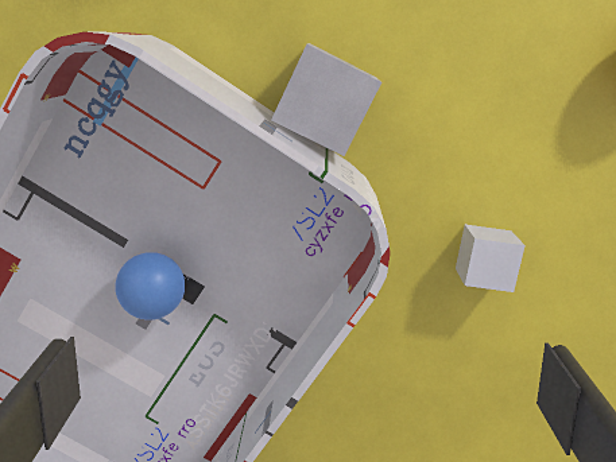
The vector from the block located at (326, 99) to the bin located at (57, 255) has a length of 0.197 meters.
In this image, the depth of the bin located at (57, 255) is roughly 0.402 meters.
Straight-line distance, the ball located at (150, 286) to point (359, 140): 0.146 meters.
The ball located at (150, 286) has a depth from the camera of 0.365 meters.
From the viewpoint of this photo, point (123, 183) is 0.388 meters away.
Going straight from point (123, 183) to the cube located at (489, 257) covers 0.219 meters.
The distance from the camera to the block located at (326, 99) is 0.331 meters.
